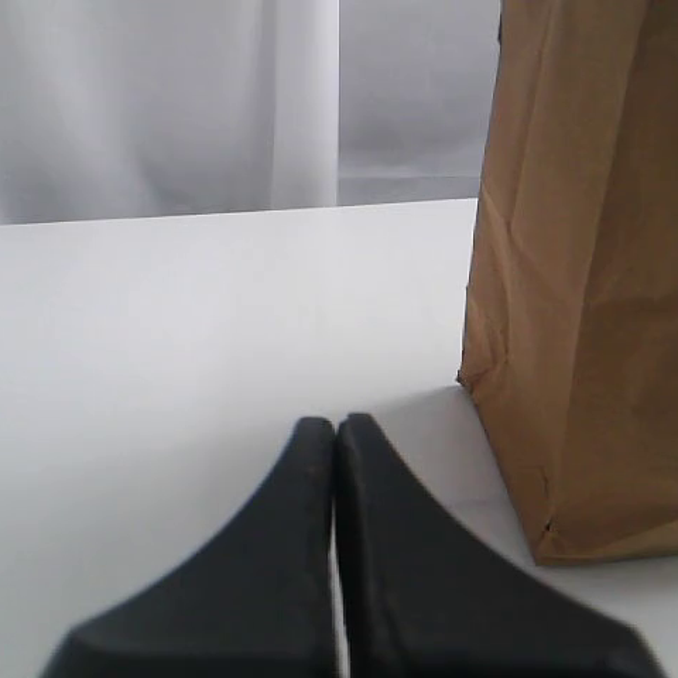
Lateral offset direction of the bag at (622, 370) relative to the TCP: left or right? Right
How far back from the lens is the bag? 26.2 cm
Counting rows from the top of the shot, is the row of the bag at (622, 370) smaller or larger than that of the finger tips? Smaller
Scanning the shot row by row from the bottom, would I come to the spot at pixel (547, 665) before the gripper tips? Yes
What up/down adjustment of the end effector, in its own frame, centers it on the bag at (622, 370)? 4.2 cm down
